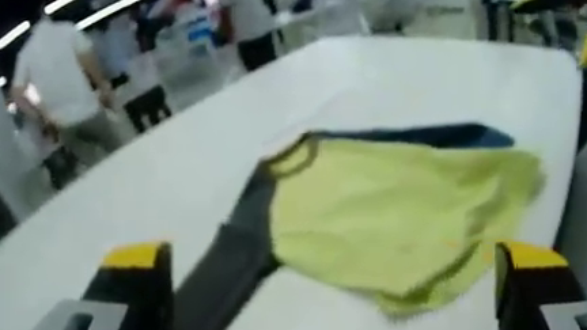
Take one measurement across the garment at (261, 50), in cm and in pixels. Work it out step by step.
Real span ≈ 28.3 cm
Edges: (240, 58), (274, 47)
Span in pixels = √((274 - 240)² + (58 - 47)²) = 36 px
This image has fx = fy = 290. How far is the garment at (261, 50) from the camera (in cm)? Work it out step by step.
Distance = focal length · real span / span in pixels = 290 · 28.3 / 36 = 228.0 cm
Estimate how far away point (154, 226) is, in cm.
46.1
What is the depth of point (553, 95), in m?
0.495
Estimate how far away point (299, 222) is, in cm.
39.3
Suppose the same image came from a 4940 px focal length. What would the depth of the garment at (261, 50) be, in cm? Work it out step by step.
Distance = focal length · real span / span in pixels = 4940 · 28.3 / 36 = 3883.4 cm
